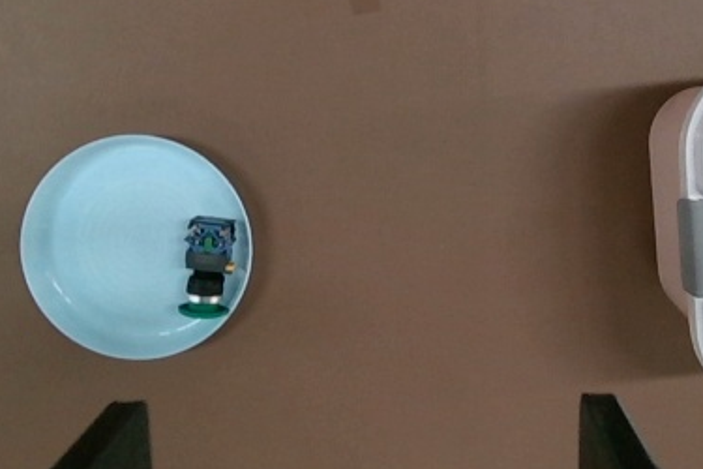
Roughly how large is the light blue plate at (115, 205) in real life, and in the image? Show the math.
Physical size ≈ 18.4 cm
Edges: (21, 247), (252, 247)
Apparent size = 252 - 21 = 231 px
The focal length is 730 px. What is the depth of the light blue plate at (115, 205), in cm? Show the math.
Depth = focal length × physical size / apparent size = 730 × 18.4 / 231 = 58.1 cm
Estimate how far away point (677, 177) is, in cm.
49.3
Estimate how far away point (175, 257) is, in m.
0.604
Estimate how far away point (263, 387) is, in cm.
61.9
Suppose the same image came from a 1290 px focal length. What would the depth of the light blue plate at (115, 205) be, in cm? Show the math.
Depth = focal length × physical size / apparent size = 1290 × 18.4 / 231 = 102.8 cm
